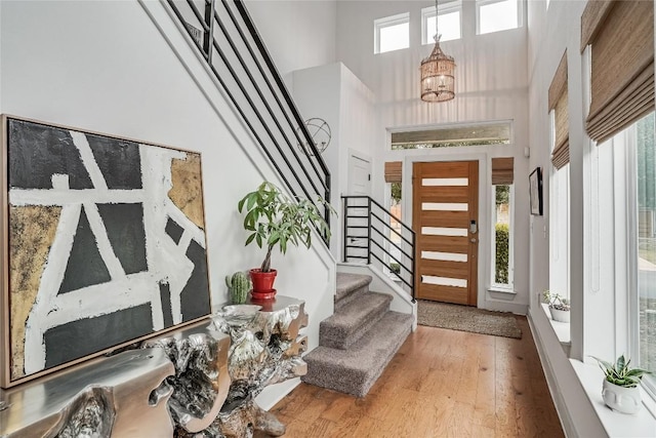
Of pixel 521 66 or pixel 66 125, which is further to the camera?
pixel 521 66

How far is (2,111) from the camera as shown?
1.09m

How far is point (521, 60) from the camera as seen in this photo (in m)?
4.69

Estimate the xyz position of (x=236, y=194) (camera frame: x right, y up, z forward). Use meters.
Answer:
(-0.56, 0.15, 2.06)

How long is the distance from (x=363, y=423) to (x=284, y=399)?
606 millimetres

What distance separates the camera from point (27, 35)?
1.16 m

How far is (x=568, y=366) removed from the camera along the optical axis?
6.63 ft

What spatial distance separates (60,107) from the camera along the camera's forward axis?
1253 mm

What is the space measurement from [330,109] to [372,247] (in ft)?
7.12

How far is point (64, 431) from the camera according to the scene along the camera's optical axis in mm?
886

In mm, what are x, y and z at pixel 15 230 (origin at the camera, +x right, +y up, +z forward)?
(-954, -34, 1035)

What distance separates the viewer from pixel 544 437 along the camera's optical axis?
204 centimetres

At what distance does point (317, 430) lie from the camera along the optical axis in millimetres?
2086

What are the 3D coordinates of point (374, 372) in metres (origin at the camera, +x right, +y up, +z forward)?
(0.37, -1.22, 2.68)

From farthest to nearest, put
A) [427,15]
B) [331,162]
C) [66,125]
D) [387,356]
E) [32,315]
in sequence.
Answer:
[427,15], [331,162], [387,356], [66,125], [32,315]

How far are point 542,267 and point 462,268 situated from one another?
5.53 feet

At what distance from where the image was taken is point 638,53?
48.1 inches

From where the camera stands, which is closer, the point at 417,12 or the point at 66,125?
the point at 66,125

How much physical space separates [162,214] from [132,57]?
0.71 m

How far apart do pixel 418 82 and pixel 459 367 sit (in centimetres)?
411

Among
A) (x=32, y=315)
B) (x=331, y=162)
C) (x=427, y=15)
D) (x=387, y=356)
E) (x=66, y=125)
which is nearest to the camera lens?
(x=32, y=315)

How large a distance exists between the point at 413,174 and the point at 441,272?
5.13 feet

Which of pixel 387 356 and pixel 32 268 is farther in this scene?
pixel 387 356
